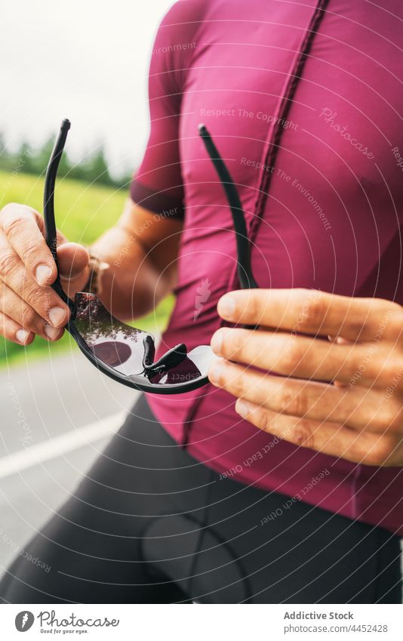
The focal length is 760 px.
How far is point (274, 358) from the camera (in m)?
0.383
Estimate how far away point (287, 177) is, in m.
0.454
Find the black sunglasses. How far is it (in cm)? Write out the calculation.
Pixel: (127, 340)
Edges: (66, 120), (143, 389)
Span in the image = sqrt((143 - 66)^2 + (389 - 120)^2) = 280 px
Real span ≈ 15.7 cm
Depth = focal length * real span / span in the image = 760 * 15.7 / 280 = 42.6 cm
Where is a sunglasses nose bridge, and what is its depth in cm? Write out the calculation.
Pixel: (167, 359)
Edges: (144, 370), (186, 349)
Span in the image = sqrt((186 - 144)^2 + (370 - 349)^2) = 47 px
Real span ≈ 2.6 cm
Depth = focal length * real span / span in the image = 760 * 2.6 / 47 = 42.0 cm
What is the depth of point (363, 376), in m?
0.388
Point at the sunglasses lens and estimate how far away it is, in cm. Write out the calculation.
Pixel: (134, 348)
Edges: (75, 318), (204, 377)
Span in the image = sqrt((204 - 75)^2 + (377 - 318)^2) = 142 px
Real span ≈ 8.0 cm
Depth = focal length * real span / span in the image = 760 * 8.0 / 142 = 42.8 cm
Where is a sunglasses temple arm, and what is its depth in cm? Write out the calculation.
Pixel: (50, 206)
Edges: (63, 121), (72, 310)
Span in the image = sqrt((72 - 63)^2 + (310 - 121)^2) = 189 px
Real span ≈ 10.0 cm
Depth = focal length * real span / span in the image = 760 * 10.0 / 189 = 40.2 cm
